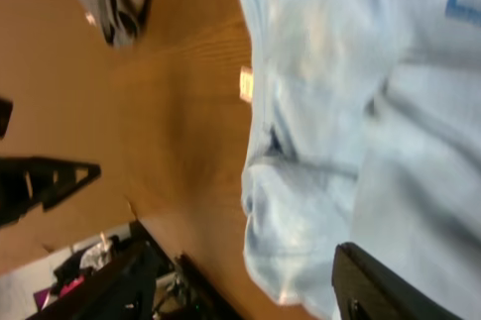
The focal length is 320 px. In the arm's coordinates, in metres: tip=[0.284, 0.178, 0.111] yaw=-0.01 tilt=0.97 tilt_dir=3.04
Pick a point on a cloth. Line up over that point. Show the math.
Cloth: pixel (404, 162)
Where the gripper would land: (417, 177)
Gap right in the image ≈ -0.008 m
Gap up in the image ≈ 0.004 m
Image right, in the arm's axes = (cos(yaw), sin(yaw)) = (cos(-0.01), sin(-0.01)) = (1.000, -0.010)
Image up, in the arm's axes = (-sin(yaw), cos(yaw)) = (0.010, 1.000)
Move = gap right × image right + gap up × image up = -0.008 × (1.000, -0.010) + 0.004 × (0.010, 1.000) = (-0.008, 0.004) m
Goal = tip + move = (0.284, 0.178) + (-0.008, 0.004) = (0.276, 0.182) m
Distance to move = √((-0.008)² + 0.004²) = 0.009 m
Lined up already (within 0.02 m)? 0.009 < 0.02, so yes
